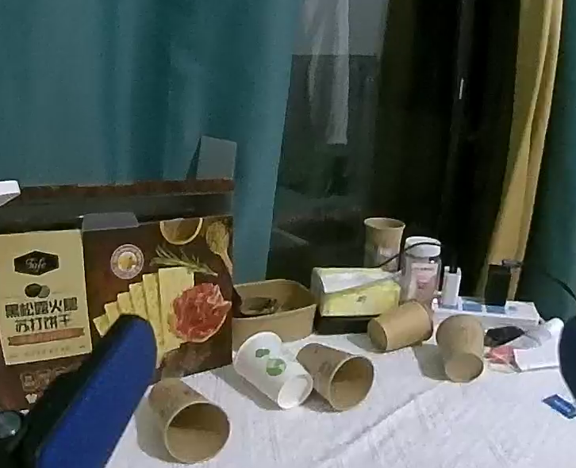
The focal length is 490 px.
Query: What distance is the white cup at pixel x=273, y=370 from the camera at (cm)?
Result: around 56.3 cm
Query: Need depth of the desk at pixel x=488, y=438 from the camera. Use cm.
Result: around 50.3 cm
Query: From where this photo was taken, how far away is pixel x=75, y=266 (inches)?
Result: around 19.6 in
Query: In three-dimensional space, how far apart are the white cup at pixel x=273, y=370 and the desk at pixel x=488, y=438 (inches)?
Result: around 10.5 in
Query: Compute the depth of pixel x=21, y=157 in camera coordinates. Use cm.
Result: around 53.3 cm
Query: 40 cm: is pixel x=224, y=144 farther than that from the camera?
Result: yes
